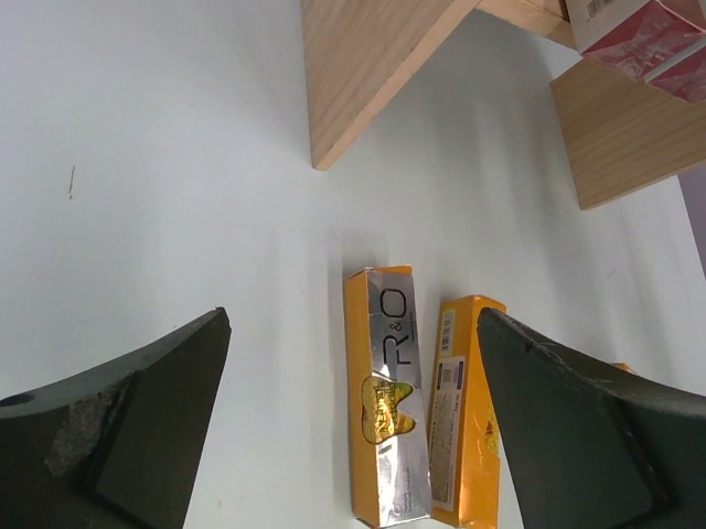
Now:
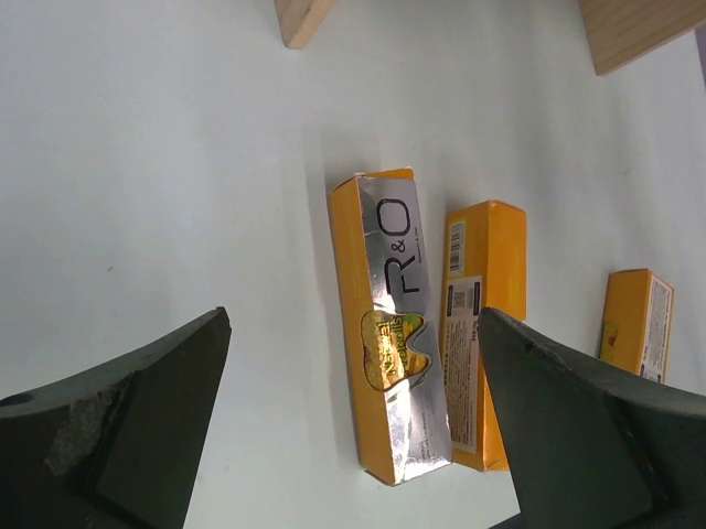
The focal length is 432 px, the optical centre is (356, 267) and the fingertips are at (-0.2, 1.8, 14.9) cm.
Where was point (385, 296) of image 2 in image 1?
[382, 365]
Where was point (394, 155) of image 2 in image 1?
[401, 256]
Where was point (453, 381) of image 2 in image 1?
[438, 446]
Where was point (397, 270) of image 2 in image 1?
[393, 345]
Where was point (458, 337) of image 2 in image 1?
[444, 408]
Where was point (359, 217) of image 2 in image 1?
[365, 301]
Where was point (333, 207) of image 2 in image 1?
[347, 293]
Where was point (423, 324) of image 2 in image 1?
[412, 392]
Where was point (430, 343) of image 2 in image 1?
[418, 408]
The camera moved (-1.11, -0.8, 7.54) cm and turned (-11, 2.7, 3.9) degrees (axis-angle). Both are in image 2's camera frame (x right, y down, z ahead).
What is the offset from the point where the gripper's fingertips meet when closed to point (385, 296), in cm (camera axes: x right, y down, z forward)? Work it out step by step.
Same point in image 1: (382, 365)
Lens distortion: small
With the camera's turn undone = (382, 365) rotated by (11, -2.7, -3.9) degrees = (365, 279)
Shift in x = 365 - 385 = -20 px
Pixels from centre = 365 - 356 = 9 px
Depth = (focal length * move right - pixels from centre * move ahead) / shift = (432 * (-1.11) - 9 * 7.54) / (-20) = (-479.52 - 67.86) / (-20) = -547.38 / (-20) = 27.4 cm
Right of the camera = (x - centre x) * depth / focal length = (385 - 356) * 27.4 / 432 = 1.8 cm
Down from the camera = (y - centre y) * depth / focal length = (296 - 267) * 27.4 / 432 = 1.8 cm
Offset = (right, down, depth) - fingertips = (1.8, 1.8, 27.4) - (-0.2, 1.8, 14.9) = (2.0, 0.0, 12.5) cm
Would closing now pinch that exact spot? no
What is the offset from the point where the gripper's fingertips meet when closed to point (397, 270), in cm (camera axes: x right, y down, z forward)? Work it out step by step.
Same point in image 1: (393, 345)
Lens distortion: small
With the camera's turn undone = (393, 345) rotated by (11, -2.7, -3.9) degrees = (374, 259)
Shift in x = 374 - 397 = -23 px
Pixels from centre = 374 - 356 = 18 px
Depth = (focal length * move right - pixels from centre * move ahead) / shift = (432 * (-1.11) - 18 * 7.54) / (-23) = (-479.52 - 135.72) / (-23) = -615.24 / (-23) = 26.7 cm
Right of the camera = (x - centre x) * depth / focal length = (397 - 356) * 26.7 / 432 = 2.5 cm
Down from the camera = (y - centre y) * depth / focal length = (270 - 267) * 26.7 / 432 = 0.2 cm
Offset = (right, down, depth) - fingertips = (2.5, 0.2, 26.7) - (-0.2, 1.8, 14.9) = (2.7, -1.6, 11.8) cm
Would closing now pinch that exact spot? no
